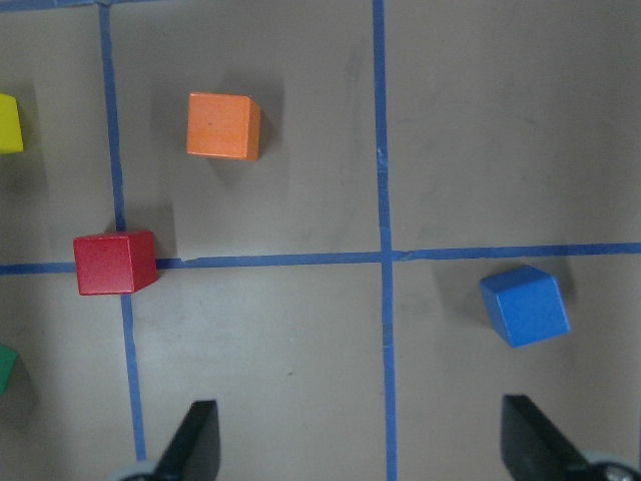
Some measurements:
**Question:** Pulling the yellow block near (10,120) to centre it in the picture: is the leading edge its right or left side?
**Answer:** right

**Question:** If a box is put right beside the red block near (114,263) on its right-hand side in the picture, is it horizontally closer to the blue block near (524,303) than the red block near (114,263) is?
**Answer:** yes

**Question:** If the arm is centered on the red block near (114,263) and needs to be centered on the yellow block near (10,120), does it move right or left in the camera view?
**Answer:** left

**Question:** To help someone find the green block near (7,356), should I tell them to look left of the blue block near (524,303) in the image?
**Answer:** yes

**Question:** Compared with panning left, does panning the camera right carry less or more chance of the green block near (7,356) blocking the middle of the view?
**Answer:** less

